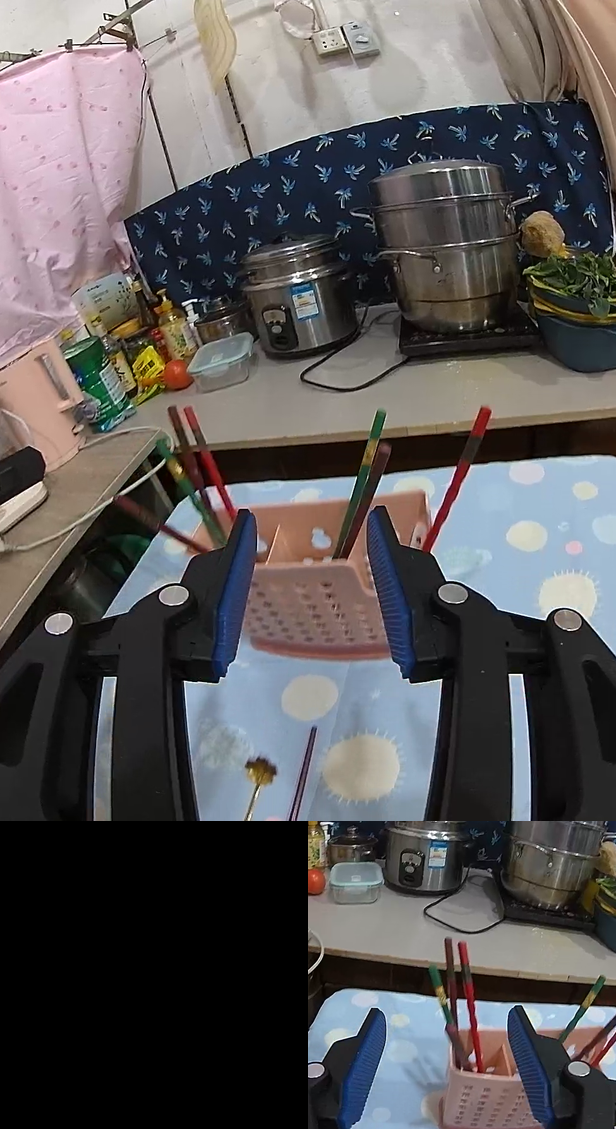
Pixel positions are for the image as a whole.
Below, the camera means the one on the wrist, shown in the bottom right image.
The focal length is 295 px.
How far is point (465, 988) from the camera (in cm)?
28.3
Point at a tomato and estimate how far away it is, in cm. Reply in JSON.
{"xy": [313, 881], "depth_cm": 77.4}
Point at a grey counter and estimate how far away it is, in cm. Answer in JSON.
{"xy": [493, 941], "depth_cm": 68.3}
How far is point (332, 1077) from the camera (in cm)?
7.4
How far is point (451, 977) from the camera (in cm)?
27.9
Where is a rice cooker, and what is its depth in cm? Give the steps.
Location: (426, 850)
Edge pixels: (385, 846), (466, 851)
Apparent size = √((466 - 385)² + (851 - 846)²) = 81 px
Physical size ≈ 23.5 cm
Distance from the camera = focal length × physical size / apparent size = 295 × 23.5 / 81 = 85.6 cm
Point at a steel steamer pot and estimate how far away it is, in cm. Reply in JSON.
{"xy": [555, 850], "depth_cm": 67.3}
